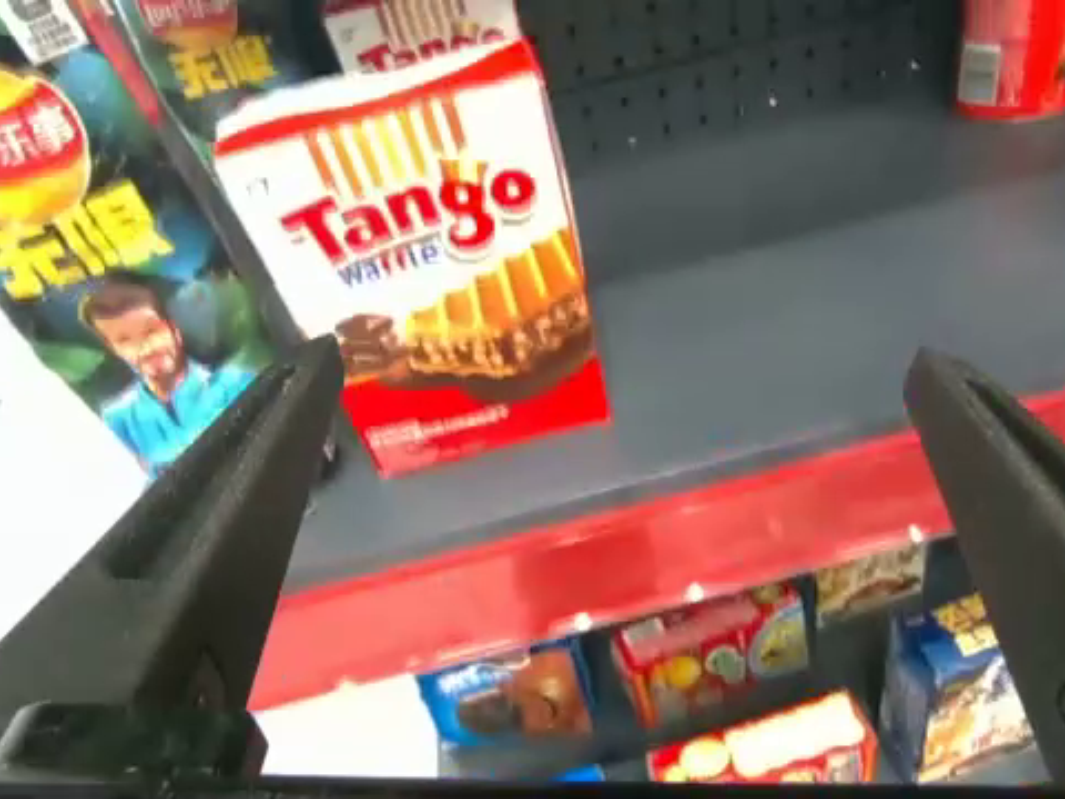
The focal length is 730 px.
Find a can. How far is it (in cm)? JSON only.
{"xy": [1026, 34], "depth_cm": 38.2}
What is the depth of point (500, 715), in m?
0.59
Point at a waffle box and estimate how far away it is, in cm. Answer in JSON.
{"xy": [391, 174], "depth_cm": 21.8}
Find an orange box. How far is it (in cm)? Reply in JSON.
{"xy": [810, 744], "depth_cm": 48.3}
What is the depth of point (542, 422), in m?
0.28
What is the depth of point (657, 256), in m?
0.38
